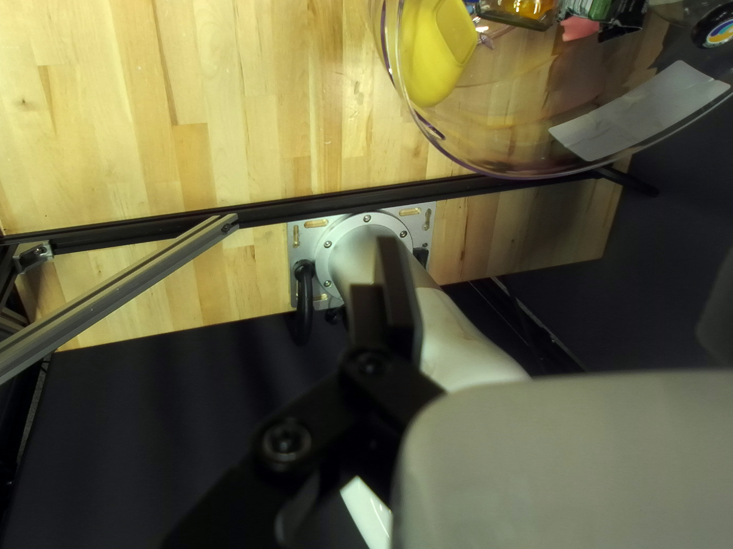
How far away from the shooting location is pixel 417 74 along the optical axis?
42.5 centimetres

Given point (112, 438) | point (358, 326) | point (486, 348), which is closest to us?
point (358, 326)

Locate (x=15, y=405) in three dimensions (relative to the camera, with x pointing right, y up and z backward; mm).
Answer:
(-536, -201, -789)

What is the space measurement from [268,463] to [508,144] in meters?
0.63

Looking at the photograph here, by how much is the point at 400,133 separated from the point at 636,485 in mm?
577

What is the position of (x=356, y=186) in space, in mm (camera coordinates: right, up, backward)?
(-13, 102, -629)

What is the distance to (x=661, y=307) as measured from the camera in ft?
2.43

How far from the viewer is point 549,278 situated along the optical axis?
2.978 ft

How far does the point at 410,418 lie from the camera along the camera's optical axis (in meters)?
0.09

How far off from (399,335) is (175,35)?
47.6 centimetres

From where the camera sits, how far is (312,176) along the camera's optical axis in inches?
23.75

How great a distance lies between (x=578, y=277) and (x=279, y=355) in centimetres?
50.0

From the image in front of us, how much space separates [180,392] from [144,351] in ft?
0.45

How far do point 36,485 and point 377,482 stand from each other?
0.78 m

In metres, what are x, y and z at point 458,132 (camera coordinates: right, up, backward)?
(0.104, 0.162, -0.627)

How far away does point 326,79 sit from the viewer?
0.55m

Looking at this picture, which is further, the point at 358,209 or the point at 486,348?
the point at 358,209

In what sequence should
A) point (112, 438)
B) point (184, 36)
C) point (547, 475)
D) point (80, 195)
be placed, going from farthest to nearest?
point (112, 438)
point (80, 195)
point (184, 36)
point (547, 475)

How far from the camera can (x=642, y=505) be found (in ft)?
0.21

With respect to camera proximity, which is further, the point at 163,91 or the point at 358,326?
the point at 163,91

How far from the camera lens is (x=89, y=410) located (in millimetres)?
812

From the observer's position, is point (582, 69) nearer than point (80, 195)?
No

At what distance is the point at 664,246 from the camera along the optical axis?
72.9 cm
